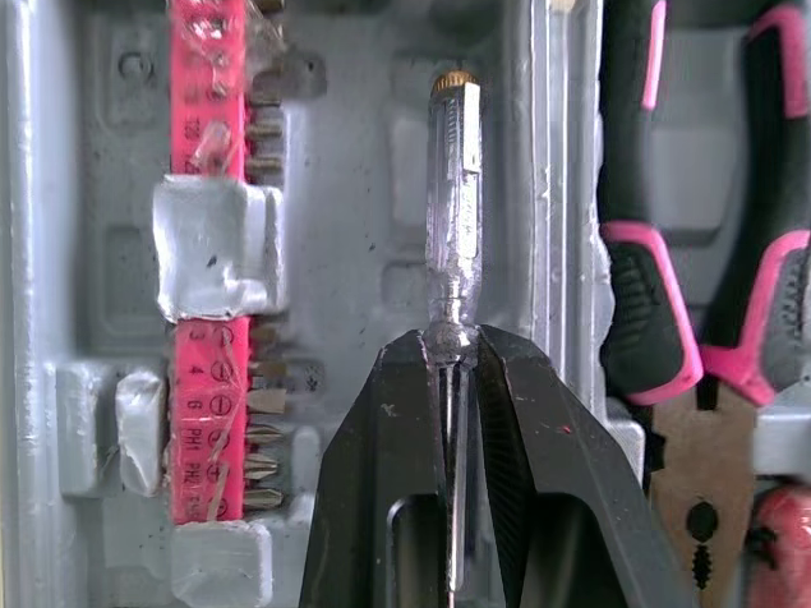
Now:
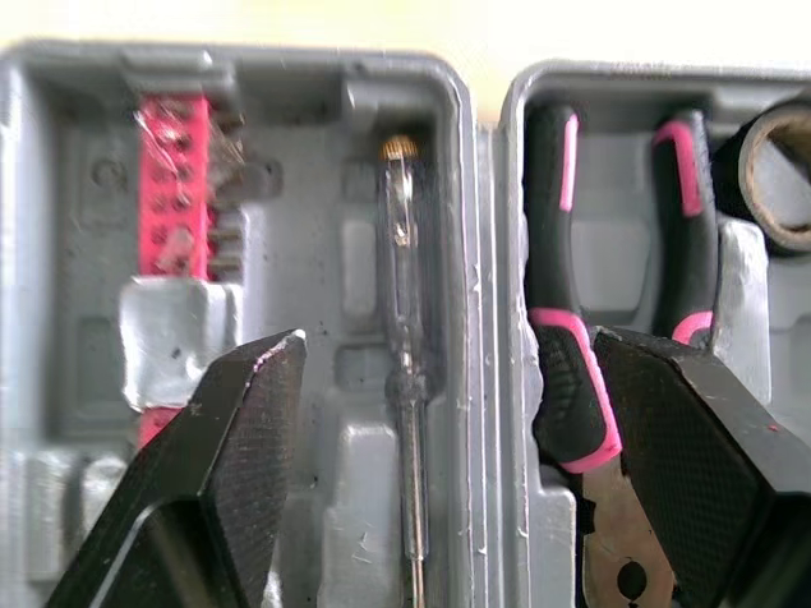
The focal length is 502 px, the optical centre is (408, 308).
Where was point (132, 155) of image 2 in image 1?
[160, 43]
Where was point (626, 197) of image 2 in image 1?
[713, 100]
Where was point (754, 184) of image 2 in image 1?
out of view
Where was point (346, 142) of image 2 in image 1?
[397, 32]
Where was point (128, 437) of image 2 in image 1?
[162, 352]
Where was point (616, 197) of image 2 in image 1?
[702, 100]
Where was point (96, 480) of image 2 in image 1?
[130, 394]
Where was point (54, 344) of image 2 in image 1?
[81, 252]
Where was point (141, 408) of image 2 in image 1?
[175, 318]
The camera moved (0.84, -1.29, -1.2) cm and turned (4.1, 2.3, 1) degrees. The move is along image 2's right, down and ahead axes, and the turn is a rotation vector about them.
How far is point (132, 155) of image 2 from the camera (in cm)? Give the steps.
Match in image 1: (160, 43)
Lens distortion: small
With the camera's turn undone = (160, 43) rotated by (-4.1, -2.3, -1) degrees = (139, 87)
Parallax in y = 87 - 155 = -68 px
Pixels from centre = 87 - 308 = -221 px
Depth = (focal length * move down - pixels from centre * move ahead) / parallax = (502 * (-1.29) - (-221) * (-1.2)) / (-68) = (-647.58 - 265.2) / (-68) = -912.78 / (-68) = 13.4 cm
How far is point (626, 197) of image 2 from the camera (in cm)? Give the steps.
Match in image 1: (713, 100)
Lens distortion: small
With the camera's turn undone = (713, 100) rotated by (-4.1, -2.3, -1) degrees = (675, 140)
Parallax in y = 140 - 197 = -57 px
Pixels from centre = 140 - 308 = -168 px
Depth = (focal length * move down - pixels from centre * move ahead) / parallax = (502 * (-1.29) - (-168) * (-1.2)) / (-57) = (-647.58 - 201.6) / (-57) = -849.18 / (-57) = 14.9 cm
